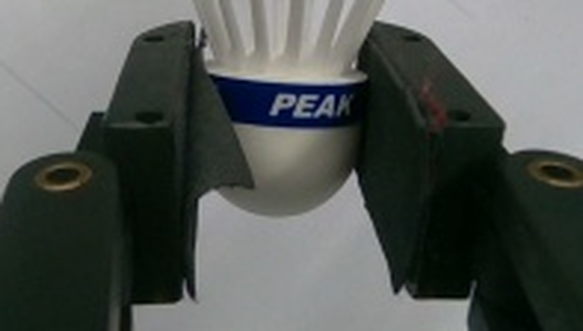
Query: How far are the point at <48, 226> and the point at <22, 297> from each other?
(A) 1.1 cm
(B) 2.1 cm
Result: A
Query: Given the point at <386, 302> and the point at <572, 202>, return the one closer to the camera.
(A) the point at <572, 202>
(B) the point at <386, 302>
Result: A
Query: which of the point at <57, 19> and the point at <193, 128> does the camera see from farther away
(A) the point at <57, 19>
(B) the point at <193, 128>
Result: A
